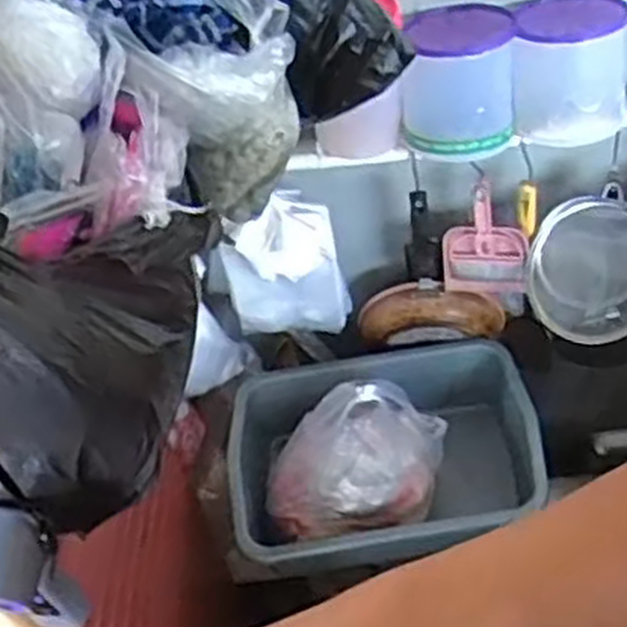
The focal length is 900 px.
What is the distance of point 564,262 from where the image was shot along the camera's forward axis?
1.238 m

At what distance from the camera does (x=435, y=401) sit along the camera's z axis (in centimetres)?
142.3

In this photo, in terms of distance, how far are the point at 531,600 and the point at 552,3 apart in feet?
2.785

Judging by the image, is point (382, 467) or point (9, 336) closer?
point (9, 336)

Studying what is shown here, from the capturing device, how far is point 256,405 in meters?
1.394

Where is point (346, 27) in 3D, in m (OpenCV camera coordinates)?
(0.027, -0.229, 0.717)

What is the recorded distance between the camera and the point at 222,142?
719 mm

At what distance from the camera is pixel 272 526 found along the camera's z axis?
124.2 cm

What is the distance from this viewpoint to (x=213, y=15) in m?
0.724

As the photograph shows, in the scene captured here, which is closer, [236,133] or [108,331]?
[108,331]

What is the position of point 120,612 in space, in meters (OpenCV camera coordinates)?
(-0.309, 0.483, 1.520)

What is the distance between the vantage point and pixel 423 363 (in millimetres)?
1384

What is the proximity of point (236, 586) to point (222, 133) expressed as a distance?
3.526 ft

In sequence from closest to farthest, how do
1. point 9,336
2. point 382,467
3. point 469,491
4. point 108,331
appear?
point 9,336 < point 108,331 < point 382,467 < point 469,491

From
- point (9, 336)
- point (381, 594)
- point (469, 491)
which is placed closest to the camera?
point (381, 594)

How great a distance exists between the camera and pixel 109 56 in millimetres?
626

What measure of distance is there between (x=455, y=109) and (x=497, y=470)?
24.05 inches

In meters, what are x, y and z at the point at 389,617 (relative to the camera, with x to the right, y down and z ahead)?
(0.034, 0.135, 0.407)

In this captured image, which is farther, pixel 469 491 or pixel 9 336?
pixel 469 491

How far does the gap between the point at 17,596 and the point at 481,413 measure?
0.920m

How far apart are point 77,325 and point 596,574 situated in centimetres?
34.2

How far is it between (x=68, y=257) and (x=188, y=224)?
96 mm

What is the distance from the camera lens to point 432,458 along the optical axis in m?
1.223
